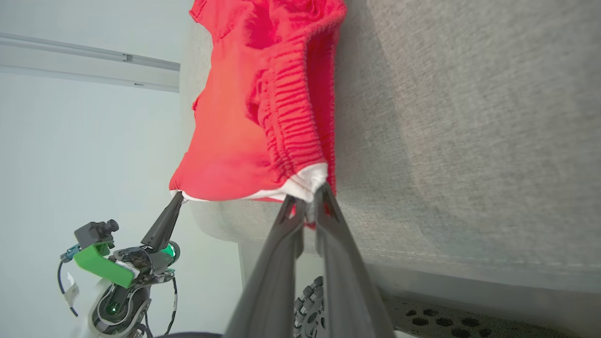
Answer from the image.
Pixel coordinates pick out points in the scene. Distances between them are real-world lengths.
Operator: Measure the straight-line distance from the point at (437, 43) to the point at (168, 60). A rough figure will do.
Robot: 125 cm
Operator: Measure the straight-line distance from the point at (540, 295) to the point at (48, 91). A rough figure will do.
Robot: 131 cm
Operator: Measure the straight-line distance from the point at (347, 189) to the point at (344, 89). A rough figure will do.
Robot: 6 cm
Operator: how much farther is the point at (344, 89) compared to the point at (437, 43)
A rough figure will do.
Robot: 4 cm
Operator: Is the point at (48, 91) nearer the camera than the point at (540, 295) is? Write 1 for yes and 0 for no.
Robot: 0
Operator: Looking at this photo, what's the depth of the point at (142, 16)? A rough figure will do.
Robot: 81 cm
